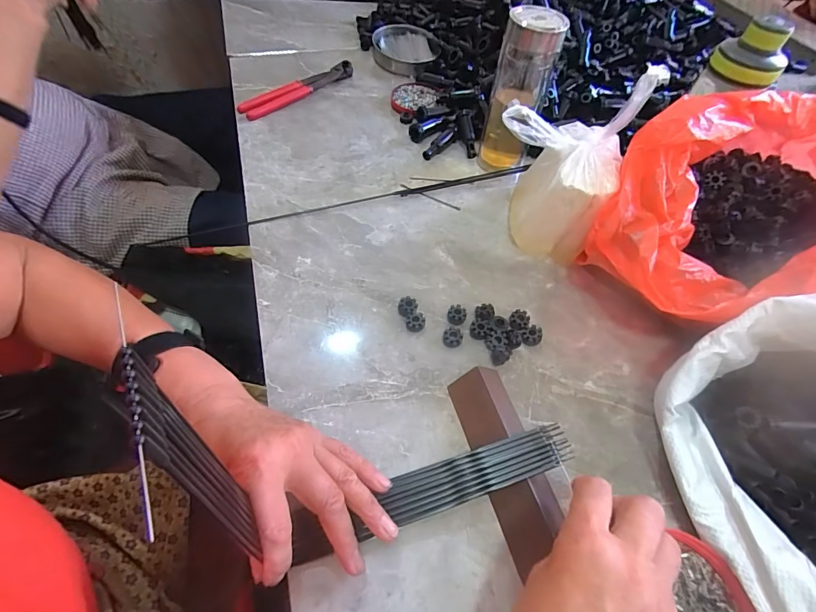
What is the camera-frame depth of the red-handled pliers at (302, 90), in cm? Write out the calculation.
Opposite edges: (240, 113), (352, 68)
True span across the line of sight ≈ 18.7 cm
Apparent span = √((352 − 240)² + (113 − 68)²) = 121 px
Focal length ≈ 420 px
Depth = focal length × true span ÷ apparent span = 420 × 18.7 ÷ 121 = 64.9 cm
